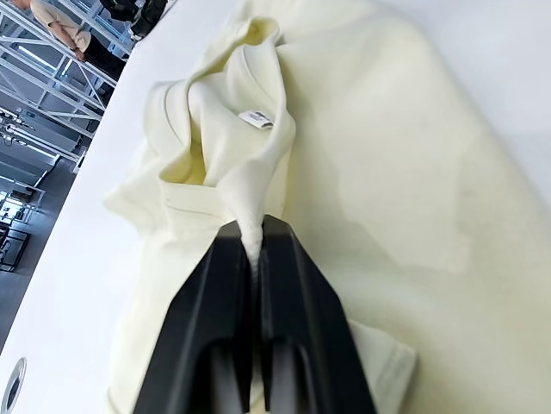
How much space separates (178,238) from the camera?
13.7cm

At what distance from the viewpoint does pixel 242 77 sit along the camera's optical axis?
14.5 centimetres

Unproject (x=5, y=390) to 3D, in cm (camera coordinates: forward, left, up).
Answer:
(30.4, 32.7, -20.9)

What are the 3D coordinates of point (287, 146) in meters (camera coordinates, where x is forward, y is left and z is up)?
(0.121, -0.006, 0.034)

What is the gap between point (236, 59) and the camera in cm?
15.0

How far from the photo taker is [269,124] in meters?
0.128

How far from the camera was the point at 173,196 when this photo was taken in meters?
0.136

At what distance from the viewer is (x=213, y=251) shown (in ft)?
0.218

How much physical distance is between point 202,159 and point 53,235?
0.456m

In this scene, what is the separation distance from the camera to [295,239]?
70 mm

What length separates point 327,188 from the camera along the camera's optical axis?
11.8 centimetres

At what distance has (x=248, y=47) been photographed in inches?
6.05

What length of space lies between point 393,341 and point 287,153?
0.085m

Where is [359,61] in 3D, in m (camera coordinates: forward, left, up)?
(0.126, -0.041, 0.076)

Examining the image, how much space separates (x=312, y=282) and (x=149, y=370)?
0.038 m
